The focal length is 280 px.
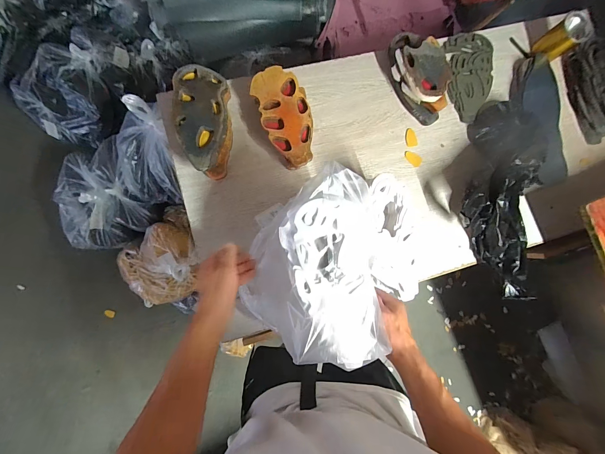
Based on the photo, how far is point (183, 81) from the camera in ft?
1.928

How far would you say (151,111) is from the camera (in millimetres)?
792

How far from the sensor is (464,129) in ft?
2.419

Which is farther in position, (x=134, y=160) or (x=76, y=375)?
(x=76, y=375)

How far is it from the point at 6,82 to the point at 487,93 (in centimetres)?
179.7

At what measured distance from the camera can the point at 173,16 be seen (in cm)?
101.3

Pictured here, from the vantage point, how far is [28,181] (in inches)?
50.57

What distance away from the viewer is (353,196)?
0.453m

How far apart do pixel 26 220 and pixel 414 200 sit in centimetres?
169.4

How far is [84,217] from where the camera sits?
93.7 centimetres

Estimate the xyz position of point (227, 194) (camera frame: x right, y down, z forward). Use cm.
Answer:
(-17.1, -7.4, 64.4)

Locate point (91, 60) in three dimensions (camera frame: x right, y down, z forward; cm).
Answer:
(-78.1, -61.7, 105.4)

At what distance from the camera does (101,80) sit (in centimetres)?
109.1

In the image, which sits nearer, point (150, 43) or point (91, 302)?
point (150, 43)

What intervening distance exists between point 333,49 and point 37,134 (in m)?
1.393

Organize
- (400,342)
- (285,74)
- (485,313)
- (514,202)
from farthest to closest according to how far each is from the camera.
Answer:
(485,313)
(514,202)
(285,74)
(400,342)

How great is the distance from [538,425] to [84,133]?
2.403 meters

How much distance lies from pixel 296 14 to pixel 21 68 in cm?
115.0

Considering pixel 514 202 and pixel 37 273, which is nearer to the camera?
pixel 514 202

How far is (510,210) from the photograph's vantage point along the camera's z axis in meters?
0.711

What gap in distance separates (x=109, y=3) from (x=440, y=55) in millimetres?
1262

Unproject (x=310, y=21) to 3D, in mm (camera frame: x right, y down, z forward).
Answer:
(36, -881, 1219)

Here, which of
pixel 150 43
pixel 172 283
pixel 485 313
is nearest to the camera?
pixel 172 283
